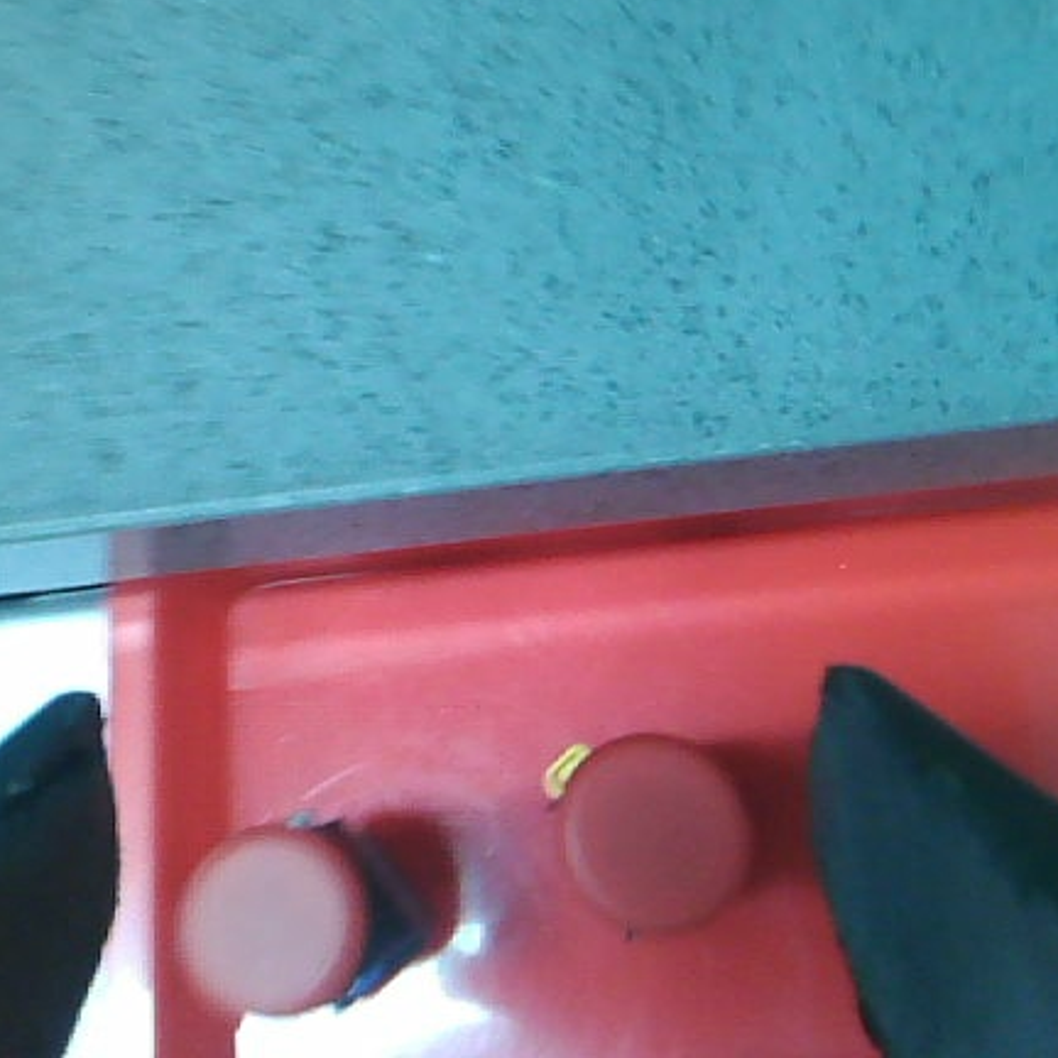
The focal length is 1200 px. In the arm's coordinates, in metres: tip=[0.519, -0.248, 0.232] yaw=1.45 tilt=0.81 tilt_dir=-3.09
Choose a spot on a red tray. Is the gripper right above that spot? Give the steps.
Red tray: at (706, 620)
Spot straight below the gripper: (595, 883)
Gap right in the image ≈ 0.028 m
Gap up in the image ≈ 0.068 m
Image right, in the arm's axes = (cos(yaw), sin(yaw)) = (cos(1.45), sin(1.45)) = (0.121, 0.993)
Image up, in the arm's axes = (-sin(yaw), cos(yaw)) = (-0.993, 0.121)
Move = gap right × image right + gap up × image up = 0.028 × (0.121, 0.993) + 0.068 × (-0.993, 0.121) = (-0.064, 0.036) m
New position = tip + move = (0.519, -0.248) + (-0.064, 0.036) = (0.455, -0.212) m
Length of the move = √((-0.064)² + 0.036²) = 0.073 m
Lined up (within 0.02 m)? 0.073 ≥ 0.02, so no
